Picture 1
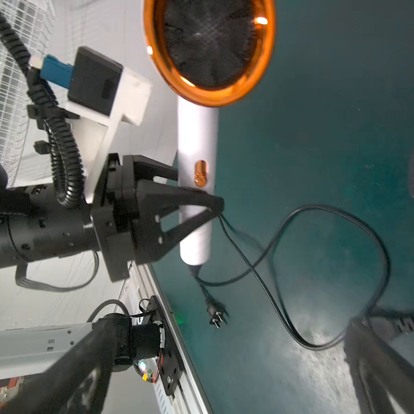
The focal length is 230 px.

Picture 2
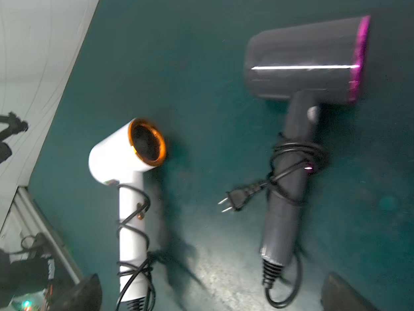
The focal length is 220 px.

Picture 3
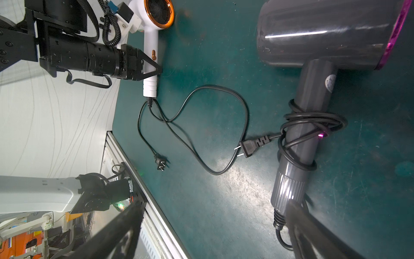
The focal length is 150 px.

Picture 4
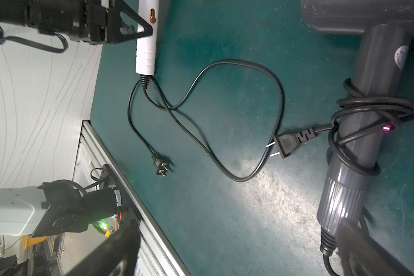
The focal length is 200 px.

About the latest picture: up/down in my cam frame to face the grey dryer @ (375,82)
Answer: Up
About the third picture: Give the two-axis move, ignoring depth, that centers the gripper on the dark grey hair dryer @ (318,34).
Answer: Right: 99 mm, then up: 99 mm
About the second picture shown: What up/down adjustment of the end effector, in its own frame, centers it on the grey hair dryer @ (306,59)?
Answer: Up: 71 mm
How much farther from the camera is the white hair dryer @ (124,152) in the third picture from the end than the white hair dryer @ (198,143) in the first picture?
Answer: 135 mm
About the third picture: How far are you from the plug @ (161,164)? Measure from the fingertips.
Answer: Roughly 320 mm
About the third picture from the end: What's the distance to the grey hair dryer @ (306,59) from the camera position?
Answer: Roughly 224 mm
